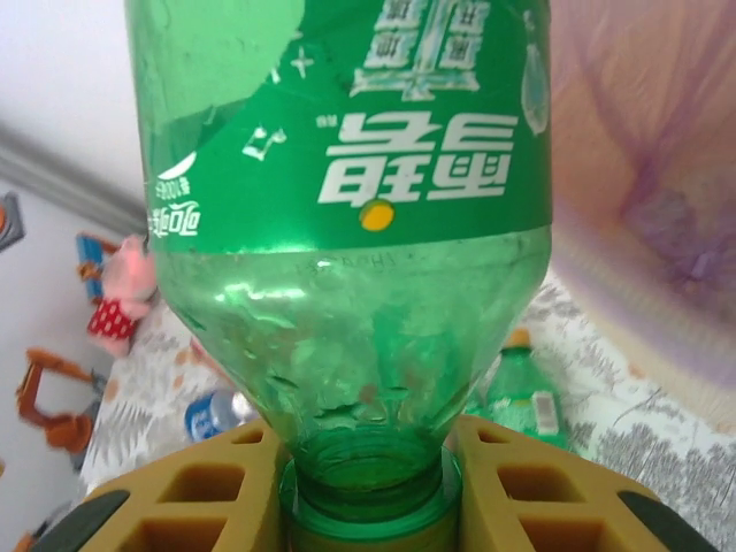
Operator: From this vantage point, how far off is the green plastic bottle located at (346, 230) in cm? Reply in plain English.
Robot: The distance from the camera to the green plastic bottle located at (346, 230) is 5.8 cm.
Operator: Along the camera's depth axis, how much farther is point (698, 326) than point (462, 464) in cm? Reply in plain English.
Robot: Behind point (462, 464), at a greater camera distance, sits point (698, 326), by 29.8 cm.
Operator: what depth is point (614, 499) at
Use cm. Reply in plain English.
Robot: Looking through the camera, point (614, 499) is about 6.1 cm away.
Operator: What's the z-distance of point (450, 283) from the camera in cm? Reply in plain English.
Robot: In this image, the depth of point (450, 283) is roughly 6.3 cm.
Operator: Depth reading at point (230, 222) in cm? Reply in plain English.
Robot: The range from the camera to point (230, 222) is 6.0 cm.
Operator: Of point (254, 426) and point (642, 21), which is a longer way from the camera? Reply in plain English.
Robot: Between point (254, 426) and point (642, 21), the one lying at greater depth is point (642, 21).
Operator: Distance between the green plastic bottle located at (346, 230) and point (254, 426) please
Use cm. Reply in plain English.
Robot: The distance of the green plastic bottle located at (346, 230) from point (254, 426) is about 4.7 cm.
